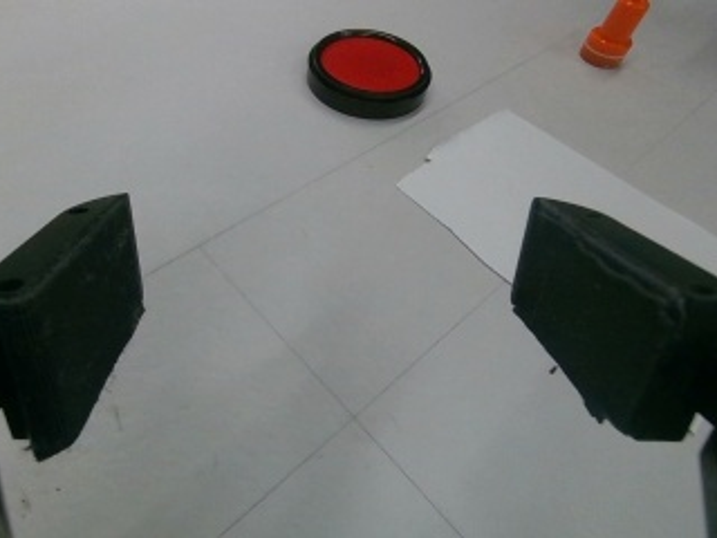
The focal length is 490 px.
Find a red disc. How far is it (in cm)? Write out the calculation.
Pixel: (366, 61)
Edge pixels: (321, 63), (417, 63)
Apparent size = 417 - 321 = 96 px
Real size ≈ 5.6 cm
Distance = focal length × real size / apparent size = 490 × 5.6 / 96 = 28.6 cm
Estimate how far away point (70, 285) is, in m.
0.076
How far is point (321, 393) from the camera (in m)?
0.170
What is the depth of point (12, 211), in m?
0.204
